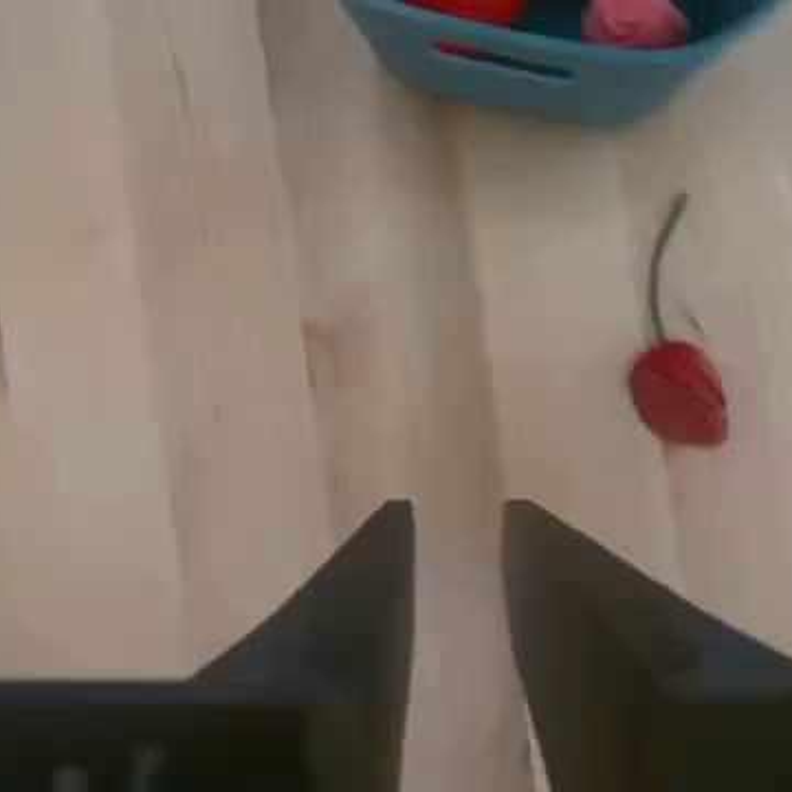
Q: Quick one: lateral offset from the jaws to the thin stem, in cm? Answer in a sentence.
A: Centering the tool tip on the thin stem calls for a sideways translation of 6.5 cm right.
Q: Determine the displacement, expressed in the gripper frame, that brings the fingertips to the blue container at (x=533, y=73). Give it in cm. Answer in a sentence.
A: The move that takes the tool tip to the blue container, in its own frame, is 1.9 cm right, 6.8 cm up and 8.0 cm forward.
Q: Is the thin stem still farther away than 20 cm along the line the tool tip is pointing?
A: no
